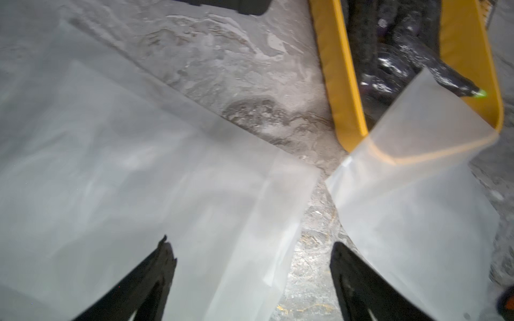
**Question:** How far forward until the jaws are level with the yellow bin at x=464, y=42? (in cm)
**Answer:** 24.9

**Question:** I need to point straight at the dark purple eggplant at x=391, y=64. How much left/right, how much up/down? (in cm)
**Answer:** right: 20.4, then up: 7.7

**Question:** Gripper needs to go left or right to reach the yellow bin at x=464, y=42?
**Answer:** right

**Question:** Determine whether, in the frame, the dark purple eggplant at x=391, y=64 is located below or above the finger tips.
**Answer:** above

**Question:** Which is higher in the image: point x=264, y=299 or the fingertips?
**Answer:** the fingertips

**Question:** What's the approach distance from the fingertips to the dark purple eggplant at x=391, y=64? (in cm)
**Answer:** 22.7

